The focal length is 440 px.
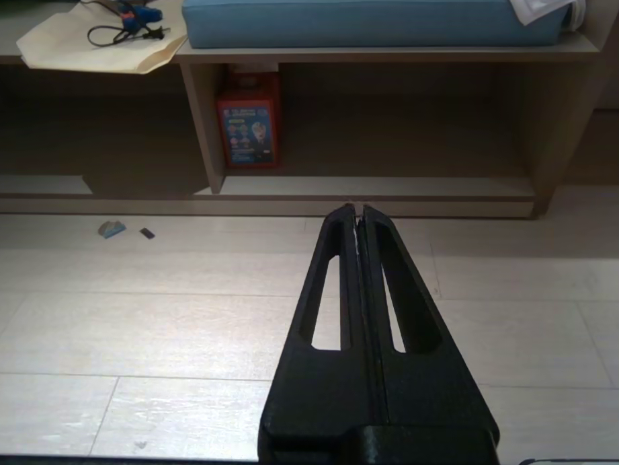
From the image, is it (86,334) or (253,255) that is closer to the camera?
(86,334)

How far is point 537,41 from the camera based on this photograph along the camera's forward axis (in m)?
0.809

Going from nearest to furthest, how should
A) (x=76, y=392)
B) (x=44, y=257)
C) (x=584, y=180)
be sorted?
(x=76, y=392)
(x=44, y=257)
(x=584, y=180)

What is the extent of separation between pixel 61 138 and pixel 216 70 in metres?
0.569

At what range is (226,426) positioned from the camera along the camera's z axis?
75.6 cm

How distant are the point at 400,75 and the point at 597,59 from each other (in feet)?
2.035

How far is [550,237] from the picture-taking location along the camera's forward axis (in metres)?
1.040

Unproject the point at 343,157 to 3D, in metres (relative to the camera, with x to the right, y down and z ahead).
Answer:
(0.091, -0.200, 1.167)

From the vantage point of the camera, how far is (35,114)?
1.376 meters

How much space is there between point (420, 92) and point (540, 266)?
2.221ft

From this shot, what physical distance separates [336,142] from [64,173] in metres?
0.731

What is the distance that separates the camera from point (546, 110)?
0.996 metres

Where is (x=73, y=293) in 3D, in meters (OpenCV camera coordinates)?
(-0.525, 0.135, 0.978)

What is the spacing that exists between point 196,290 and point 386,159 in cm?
58.5

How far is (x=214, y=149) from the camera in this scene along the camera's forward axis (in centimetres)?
105.1

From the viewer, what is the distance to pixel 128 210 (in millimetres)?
1131

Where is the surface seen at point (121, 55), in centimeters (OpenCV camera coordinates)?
(-35.1, -33.1, 82.5)

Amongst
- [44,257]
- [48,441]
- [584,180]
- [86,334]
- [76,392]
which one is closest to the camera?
[48,441]

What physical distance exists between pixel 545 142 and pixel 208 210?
832mm

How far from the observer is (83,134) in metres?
1.290

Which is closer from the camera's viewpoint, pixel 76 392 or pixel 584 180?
pixel 76 392

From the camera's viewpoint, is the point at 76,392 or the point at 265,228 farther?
the point at 265,228

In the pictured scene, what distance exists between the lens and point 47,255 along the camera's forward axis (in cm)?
105.8
